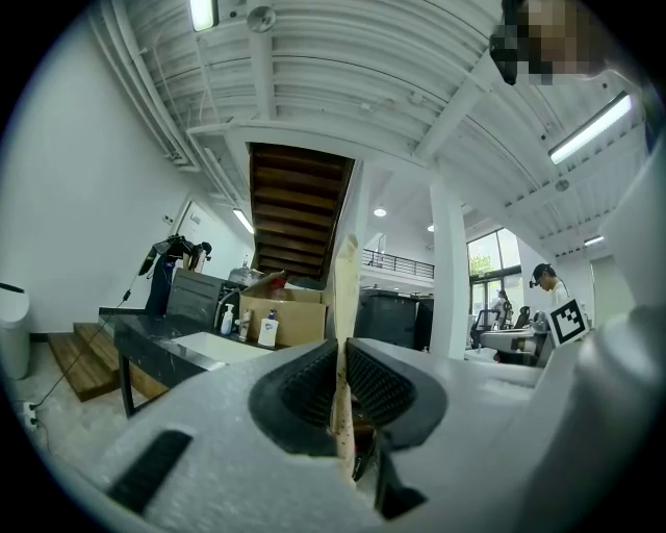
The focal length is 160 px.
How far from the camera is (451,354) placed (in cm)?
99.0

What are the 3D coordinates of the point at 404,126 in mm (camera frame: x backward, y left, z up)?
(-1235, -686, 1428)

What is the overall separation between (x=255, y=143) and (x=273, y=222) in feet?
3.809

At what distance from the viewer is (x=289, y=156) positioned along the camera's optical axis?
63.77 inches

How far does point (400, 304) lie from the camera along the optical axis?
1.335 m

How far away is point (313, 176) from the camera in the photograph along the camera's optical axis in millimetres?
1862

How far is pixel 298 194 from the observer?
2.018 meters

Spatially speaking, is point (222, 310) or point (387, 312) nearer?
point (222, 310)

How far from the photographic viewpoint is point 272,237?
2.514 m

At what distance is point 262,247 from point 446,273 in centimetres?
273.9

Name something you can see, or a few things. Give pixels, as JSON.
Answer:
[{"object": "packet", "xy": [343, 286]}]

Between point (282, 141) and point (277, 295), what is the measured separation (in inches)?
61.43

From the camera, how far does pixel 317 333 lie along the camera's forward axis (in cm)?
87.3

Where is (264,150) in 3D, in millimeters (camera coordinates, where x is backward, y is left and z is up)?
(-1580, 896, 1409)

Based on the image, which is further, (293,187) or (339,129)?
(293,187)

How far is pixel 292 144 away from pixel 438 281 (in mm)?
2020

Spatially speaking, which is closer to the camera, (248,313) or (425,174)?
(248,313)

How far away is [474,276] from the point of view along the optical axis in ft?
17.483
